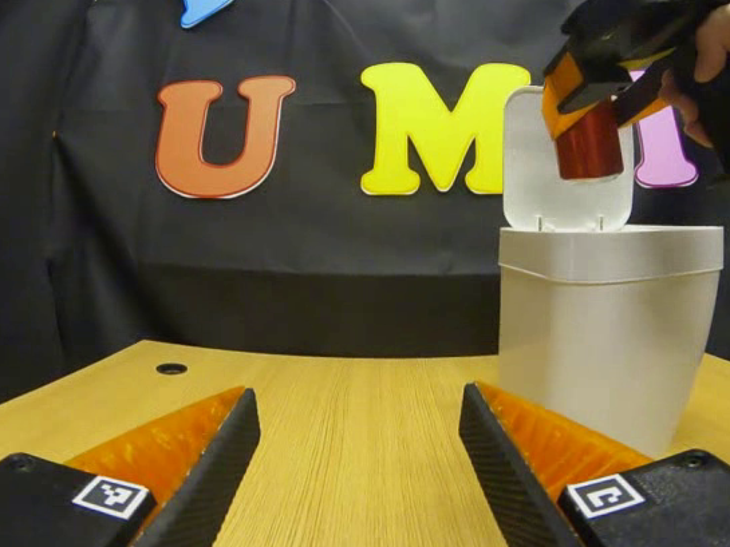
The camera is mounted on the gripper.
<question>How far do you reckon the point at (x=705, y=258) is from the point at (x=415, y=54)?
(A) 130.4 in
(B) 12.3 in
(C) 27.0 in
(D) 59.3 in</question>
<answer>C</answer>
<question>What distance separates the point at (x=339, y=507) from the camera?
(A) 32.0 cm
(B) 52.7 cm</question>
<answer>A</answer>
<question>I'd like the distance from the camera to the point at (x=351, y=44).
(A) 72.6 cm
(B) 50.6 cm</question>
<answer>A</answer>
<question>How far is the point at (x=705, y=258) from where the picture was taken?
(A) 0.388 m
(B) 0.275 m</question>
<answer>B</answer>
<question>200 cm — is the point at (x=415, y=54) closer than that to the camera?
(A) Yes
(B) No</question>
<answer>A</answer>
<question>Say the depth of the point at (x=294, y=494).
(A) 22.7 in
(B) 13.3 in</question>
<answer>B</answer>
